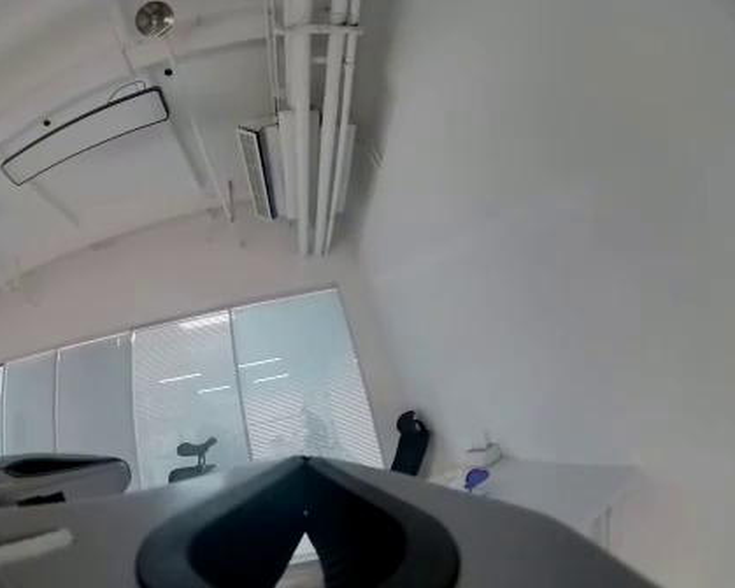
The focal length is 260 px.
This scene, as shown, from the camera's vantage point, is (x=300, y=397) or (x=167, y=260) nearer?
(x=300, y=397)

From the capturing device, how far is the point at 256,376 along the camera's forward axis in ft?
6.468

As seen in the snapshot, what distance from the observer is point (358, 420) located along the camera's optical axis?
1.999m

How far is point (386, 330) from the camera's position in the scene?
2231mm

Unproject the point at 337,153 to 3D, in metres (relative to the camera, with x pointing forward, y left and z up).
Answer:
(1.671, 0.168, 0.930)

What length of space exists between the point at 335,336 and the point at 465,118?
70.87 inches

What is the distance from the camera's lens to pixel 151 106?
955mm

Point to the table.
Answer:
(555, 492)

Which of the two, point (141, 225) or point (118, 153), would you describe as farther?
point (141, 225)

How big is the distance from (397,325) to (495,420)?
1.033 m

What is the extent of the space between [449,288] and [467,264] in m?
0.188

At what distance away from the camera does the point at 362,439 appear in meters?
1.940

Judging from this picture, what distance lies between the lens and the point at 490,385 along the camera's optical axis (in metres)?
1.125

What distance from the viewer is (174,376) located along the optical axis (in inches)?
70.91

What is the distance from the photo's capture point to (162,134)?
5.050 ft

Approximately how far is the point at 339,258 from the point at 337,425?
5.077 ft

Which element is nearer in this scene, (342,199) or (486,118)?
(486,118)

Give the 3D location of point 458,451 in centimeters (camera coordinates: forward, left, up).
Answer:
(138.2, -56.4, -88.9)
